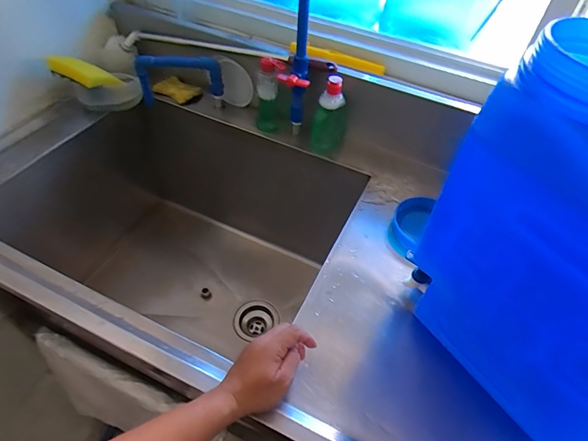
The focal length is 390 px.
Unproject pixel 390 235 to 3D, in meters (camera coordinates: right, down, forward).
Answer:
(0.177, 0.027, 0.706)

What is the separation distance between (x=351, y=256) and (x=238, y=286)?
50.9 centimetres

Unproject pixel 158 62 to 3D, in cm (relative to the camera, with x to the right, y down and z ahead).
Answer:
(-28.3, -33.0, 82.8)

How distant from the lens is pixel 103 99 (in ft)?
2.743

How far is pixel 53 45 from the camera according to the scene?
2.920ft

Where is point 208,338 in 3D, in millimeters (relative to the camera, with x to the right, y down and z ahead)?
(-215, 300, 999)

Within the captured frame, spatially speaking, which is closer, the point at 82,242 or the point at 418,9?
the point at 418,9

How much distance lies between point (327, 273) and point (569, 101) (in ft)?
1.362

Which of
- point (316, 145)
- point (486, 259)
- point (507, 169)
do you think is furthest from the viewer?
point (316, 145)

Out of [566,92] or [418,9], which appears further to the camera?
[418,9]

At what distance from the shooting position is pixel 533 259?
0.350m

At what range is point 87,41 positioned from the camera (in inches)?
33.87

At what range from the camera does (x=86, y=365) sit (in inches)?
34.55

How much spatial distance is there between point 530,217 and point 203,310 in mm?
844

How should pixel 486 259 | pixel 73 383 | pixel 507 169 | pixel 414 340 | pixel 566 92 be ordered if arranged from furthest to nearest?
pixel 73 383 > pixel 414 340 > pixel 486 259 > pixel 507 169 > pixel 566 92

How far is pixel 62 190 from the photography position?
86.7cm

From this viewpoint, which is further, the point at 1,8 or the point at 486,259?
the point at 1,8

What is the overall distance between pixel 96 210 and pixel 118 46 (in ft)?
1.295

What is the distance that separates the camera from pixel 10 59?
0.768 m

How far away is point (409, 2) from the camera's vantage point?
0.886m

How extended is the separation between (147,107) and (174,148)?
159 mm

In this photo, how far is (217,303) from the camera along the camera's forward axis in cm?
102.3

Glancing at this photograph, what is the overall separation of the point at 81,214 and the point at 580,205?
979 millimetres
